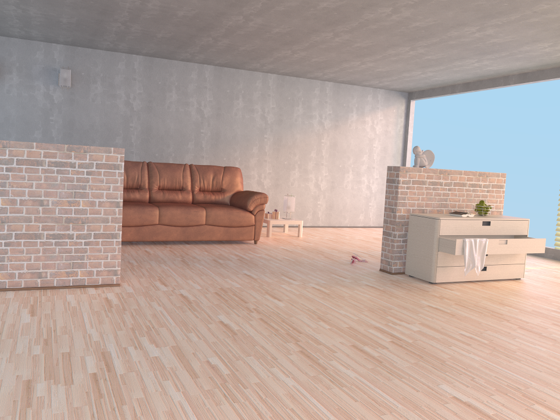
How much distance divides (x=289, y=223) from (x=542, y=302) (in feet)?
12.3

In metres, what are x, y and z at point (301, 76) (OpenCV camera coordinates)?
(0.35, -2.16, 8.34)

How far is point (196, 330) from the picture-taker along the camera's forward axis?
9.89ft

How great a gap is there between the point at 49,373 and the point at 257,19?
404cm

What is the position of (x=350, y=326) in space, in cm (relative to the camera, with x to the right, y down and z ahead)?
(44, 74, 328)

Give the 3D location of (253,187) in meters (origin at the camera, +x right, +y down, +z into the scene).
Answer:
(-0.43, -0.36, 8.28)

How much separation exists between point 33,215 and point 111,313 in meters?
1.01

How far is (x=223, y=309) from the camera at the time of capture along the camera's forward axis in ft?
11.5

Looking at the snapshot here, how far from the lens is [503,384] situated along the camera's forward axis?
2490 millimetres

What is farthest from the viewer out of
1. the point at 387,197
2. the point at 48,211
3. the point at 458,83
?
the point at 458,83

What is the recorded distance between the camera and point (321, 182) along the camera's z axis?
8.79 meters

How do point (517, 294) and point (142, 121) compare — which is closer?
point (517, 294)

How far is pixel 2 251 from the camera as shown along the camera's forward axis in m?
3.60

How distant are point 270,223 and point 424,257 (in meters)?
2.86

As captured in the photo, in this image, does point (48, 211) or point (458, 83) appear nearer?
point (48, 211)

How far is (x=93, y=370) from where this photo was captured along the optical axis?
237 cm

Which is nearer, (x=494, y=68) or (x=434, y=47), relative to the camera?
(x=434, y=47)

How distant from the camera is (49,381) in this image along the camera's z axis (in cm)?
222

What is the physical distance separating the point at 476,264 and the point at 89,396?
3.54 meters

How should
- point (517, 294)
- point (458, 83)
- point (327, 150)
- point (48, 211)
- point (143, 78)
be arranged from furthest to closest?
point (327, 150) > point (458, 83) > point (143, 78) > point (517, 294) > point (48, 211)

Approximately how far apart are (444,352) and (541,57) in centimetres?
475

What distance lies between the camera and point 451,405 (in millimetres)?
2222

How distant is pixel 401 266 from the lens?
200 inches
